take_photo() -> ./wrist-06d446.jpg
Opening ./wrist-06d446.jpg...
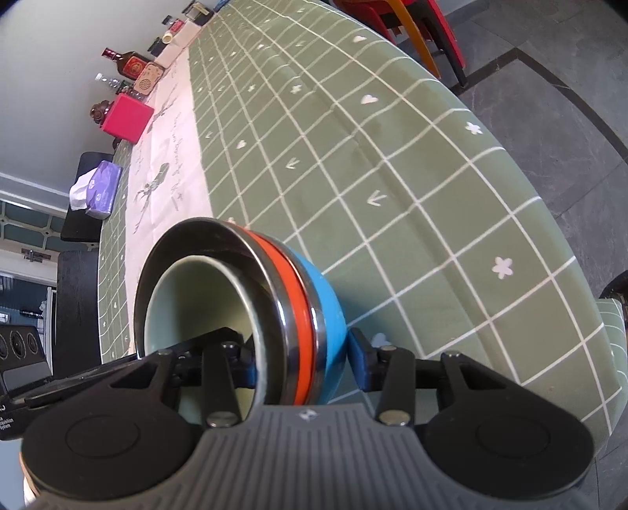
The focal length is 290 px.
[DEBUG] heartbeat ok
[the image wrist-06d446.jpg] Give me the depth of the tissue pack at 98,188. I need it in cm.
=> ~65.8 cm
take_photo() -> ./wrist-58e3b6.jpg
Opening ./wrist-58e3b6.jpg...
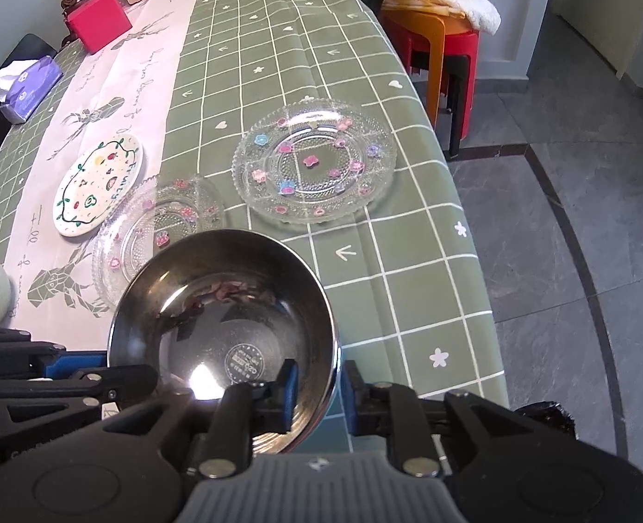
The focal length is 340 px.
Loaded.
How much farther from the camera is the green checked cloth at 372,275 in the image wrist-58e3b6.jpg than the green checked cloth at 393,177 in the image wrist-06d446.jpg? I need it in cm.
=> 4.9 cm
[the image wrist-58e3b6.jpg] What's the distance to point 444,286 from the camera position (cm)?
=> ~25.0 cm
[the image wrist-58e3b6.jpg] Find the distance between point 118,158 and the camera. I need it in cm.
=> ~36.3 cm
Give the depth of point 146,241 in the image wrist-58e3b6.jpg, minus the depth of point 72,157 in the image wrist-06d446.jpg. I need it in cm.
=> -62.6 cm
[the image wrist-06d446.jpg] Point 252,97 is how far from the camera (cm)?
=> ~36.0 cm
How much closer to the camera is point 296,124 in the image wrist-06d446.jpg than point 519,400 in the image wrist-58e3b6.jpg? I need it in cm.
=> 54.2 cm
